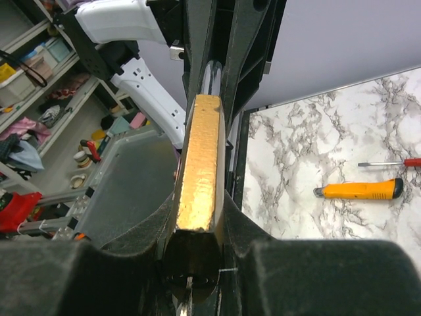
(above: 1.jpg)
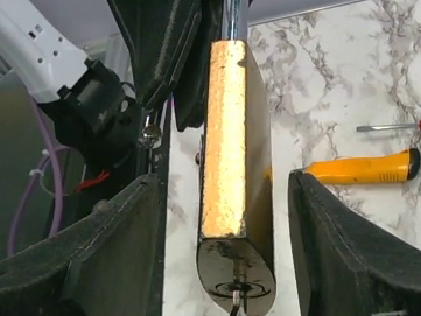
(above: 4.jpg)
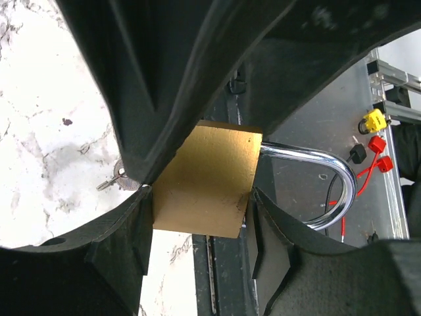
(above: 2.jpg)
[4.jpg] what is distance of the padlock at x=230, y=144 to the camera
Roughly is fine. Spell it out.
four inches
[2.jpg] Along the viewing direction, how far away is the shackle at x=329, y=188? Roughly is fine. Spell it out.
nineteen inches
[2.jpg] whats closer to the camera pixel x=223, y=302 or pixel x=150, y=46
pixel x=150, y=46
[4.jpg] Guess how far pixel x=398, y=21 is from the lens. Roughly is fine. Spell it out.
twenty-six inches
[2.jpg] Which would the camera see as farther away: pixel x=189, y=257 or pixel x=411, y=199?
pixel x=411, y=199
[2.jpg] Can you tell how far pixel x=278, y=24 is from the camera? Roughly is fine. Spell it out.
five inches
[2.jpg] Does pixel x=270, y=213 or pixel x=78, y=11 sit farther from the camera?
pixel x=270, y=213
